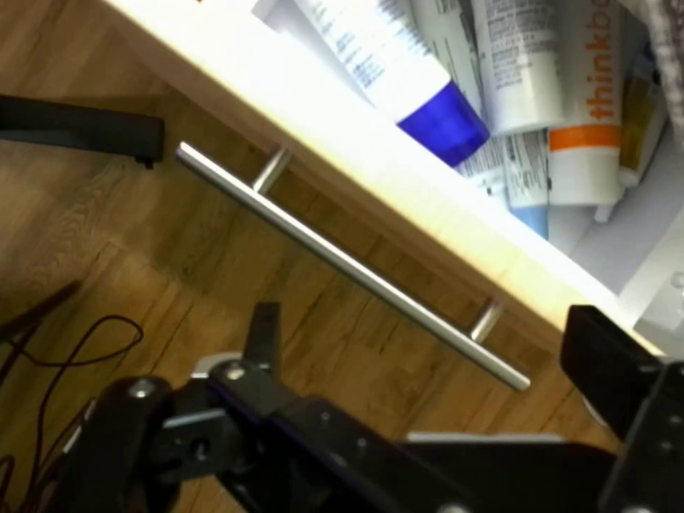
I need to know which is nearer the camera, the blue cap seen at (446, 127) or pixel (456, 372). The blue cap seen at (446, 127)
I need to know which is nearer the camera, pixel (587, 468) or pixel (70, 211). Pixel (587, 468)
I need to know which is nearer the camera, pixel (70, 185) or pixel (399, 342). Pixel (70, 185)
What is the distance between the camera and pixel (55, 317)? About 910mm
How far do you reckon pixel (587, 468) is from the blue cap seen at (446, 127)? About 198mm
